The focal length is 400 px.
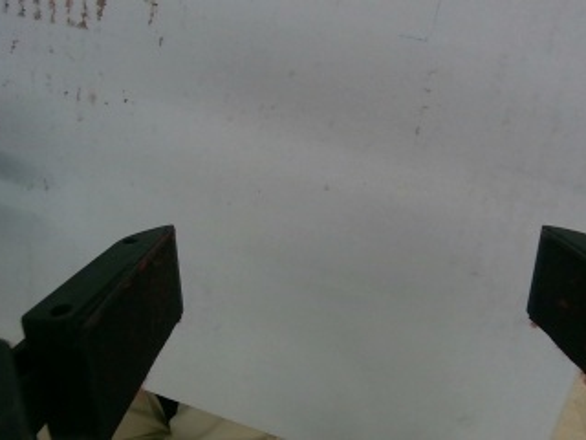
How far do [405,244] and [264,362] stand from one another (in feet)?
0.425

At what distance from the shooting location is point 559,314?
0.082m

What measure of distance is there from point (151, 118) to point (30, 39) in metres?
0.104

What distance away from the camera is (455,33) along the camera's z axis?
0.215 m

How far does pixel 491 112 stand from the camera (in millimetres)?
217

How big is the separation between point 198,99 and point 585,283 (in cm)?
23.7

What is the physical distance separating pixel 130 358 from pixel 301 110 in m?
0.197

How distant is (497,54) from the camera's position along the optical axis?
211 millimetres

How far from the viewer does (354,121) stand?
9.33 inches

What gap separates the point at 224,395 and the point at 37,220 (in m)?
0.191

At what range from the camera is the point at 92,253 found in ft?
0.991

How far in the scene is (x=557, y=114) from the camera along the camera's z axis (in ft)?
0.683

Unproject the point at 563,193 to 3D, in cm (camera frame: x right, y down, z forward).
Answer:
(15.2, -1.5, 21.4)

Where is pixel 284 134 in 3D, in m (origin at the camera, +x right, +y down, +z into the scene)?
(-0.005, -0.053, 0.249)

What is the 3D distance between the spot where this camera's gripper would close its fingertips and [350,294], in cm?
15.3

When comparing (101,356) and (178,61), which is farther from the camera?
(178,61)

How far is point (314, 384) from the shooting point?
0.276 meters

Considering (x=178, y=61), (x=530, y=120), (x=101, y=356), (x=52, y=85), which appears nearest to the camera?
(x=101, y=356)

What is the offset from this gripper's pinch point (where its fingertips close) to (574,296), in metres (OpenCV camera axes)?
(0.042, 0.009, -0.034)

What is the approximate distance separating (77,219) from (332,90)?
0.675 ft

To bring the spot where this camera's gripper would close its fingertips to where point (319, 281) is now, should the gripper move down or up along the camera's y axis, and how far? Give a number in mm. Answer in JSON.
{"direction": "down", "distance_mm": 34}

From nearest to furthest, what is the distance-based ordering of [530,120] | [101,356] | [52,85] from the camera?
[101,356]
[530,120]
[52,85]

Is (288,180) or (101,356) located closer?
(101,356)

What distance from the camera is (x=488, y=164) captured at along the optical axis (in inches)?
8.73

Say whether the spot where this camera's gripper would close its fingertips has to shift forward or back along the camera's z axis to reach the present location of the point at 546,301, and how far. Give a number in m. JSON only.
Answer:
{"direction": "back", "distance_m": 0.025}

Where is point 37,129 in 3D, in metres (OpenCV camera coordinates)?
(-0.182, -0.065, 0.295)

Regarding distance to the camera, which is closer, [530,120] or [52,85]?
[530,120]
